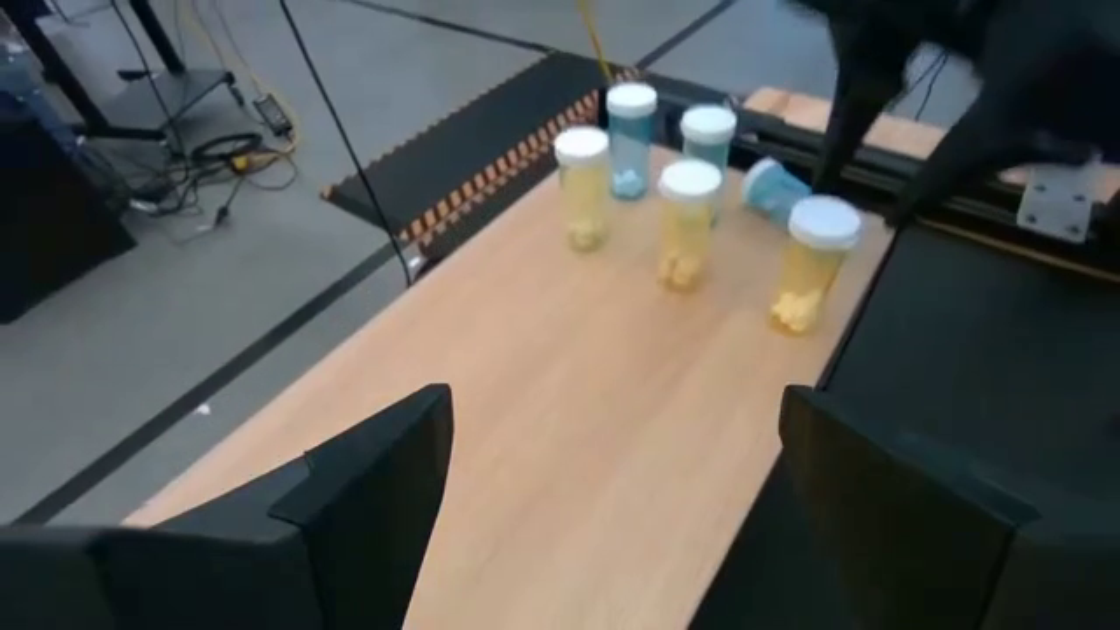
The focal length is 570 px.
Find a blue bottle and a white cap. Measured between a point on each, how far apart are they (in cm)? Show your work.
Blue bottle: pixel (632, 97), depth ≈ 30.5 cm
White cap: pixel (826, 219), depth ≈ 22.5 cm
Offset across the image ≈ 10.5 cm
Depth offset = 30.5 - 22.5 = 8.0 cm
Total distance = √(offset across the image² + depth offset²) = √(10.5² + 8.0²) = 13.2 cm
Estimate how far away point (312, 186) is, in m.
2.162
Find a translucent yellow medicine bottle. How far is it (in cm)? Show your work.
Location: (581, 146)
Edge pixels: (580, 126), (586, 250)
Size in pixels = √((586 - 580)² + (250 - 126)²) = 124 px
Actual size ≈ 6.5 cm
Distance = focal length × actual size / size in pixels = 570 × 6.5 / 124 = 29.9 cm
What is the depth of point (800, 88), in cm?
243.0
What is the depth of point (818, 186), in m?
0.283
